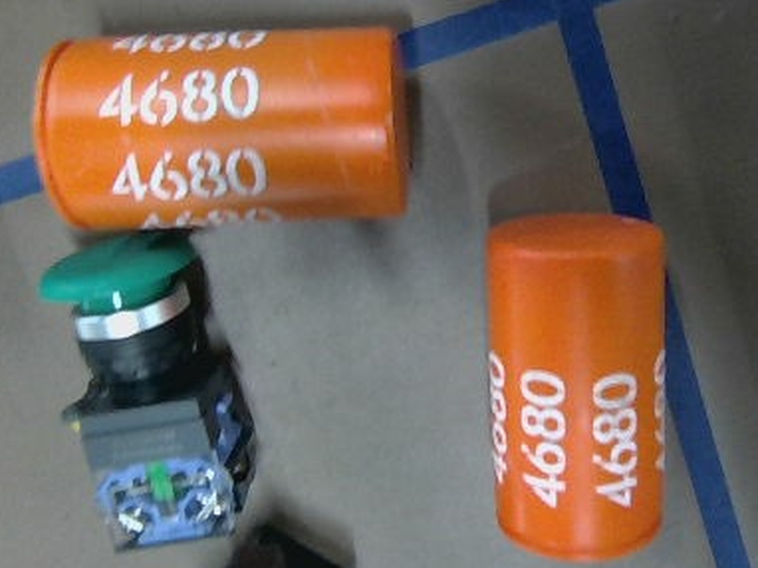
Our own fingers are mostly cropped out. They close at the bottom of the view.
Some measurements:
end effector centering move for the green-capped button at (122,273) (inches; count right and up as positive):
[-4.1, 1.6]
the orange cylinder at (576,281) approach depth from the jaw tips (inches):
2.4
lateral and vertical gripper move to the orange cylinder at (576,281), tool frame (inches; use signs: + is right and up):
[0.2, 1.5]
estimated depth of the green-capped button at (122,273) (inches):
8.7
